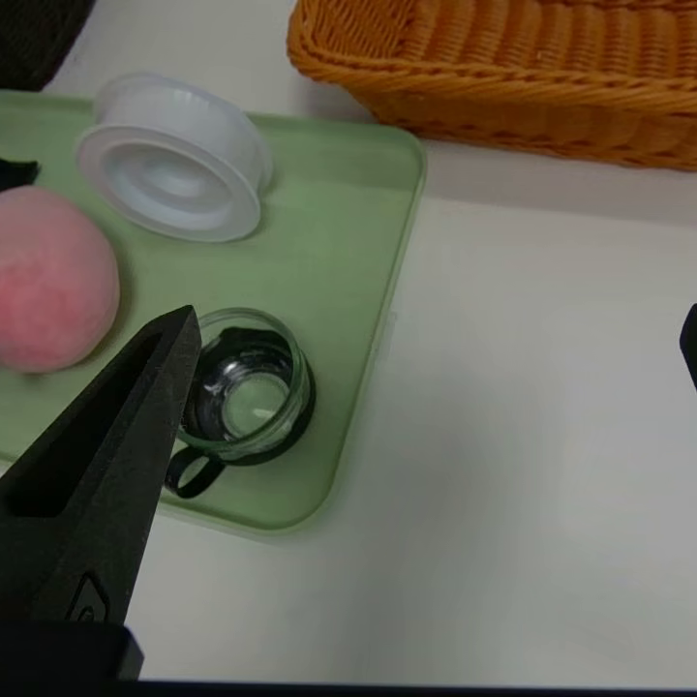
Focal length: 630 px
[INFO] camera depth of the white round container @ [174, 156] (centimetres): 34.5
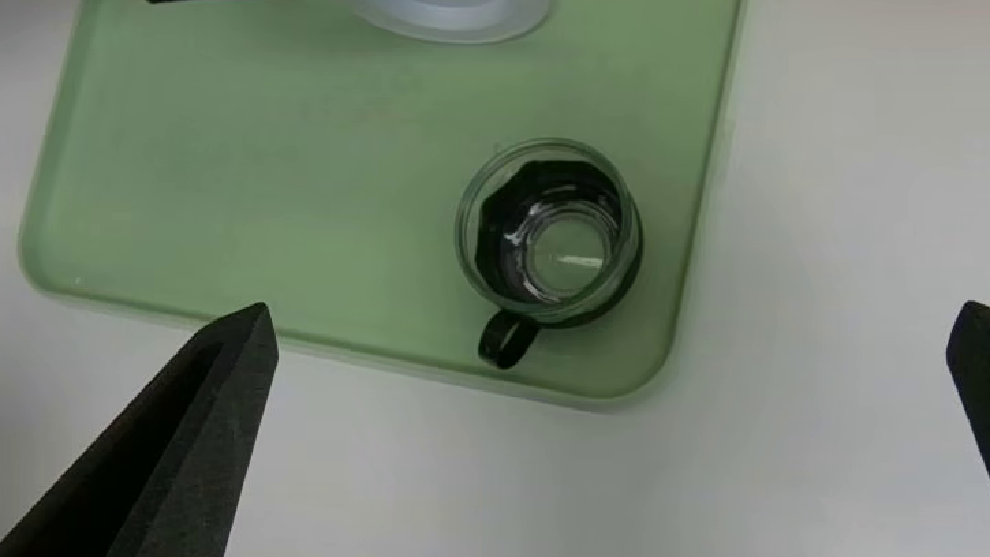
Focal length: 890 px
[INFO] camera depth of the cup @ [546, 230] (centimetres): 41.7
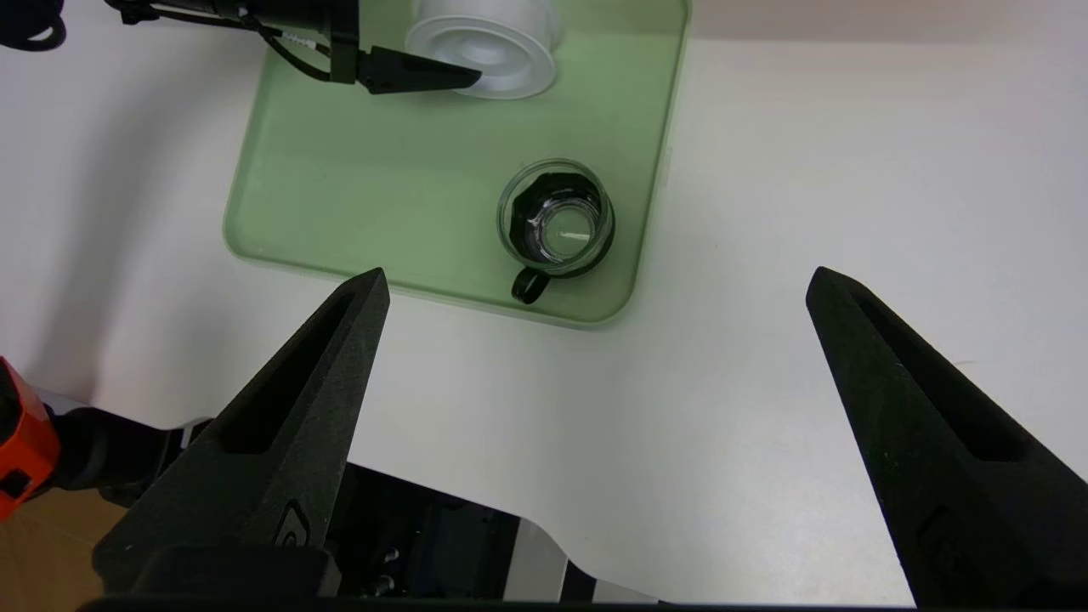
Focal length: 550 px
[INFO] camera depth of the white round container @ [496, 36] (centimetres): 37.4
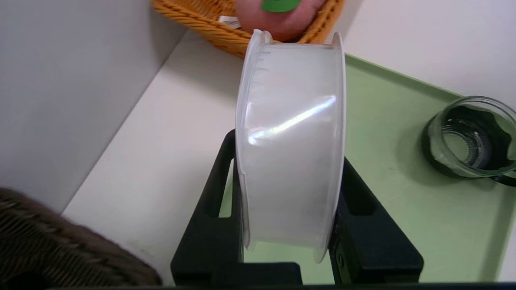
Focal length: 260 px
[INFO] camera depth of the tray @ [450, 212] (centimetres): 26.4
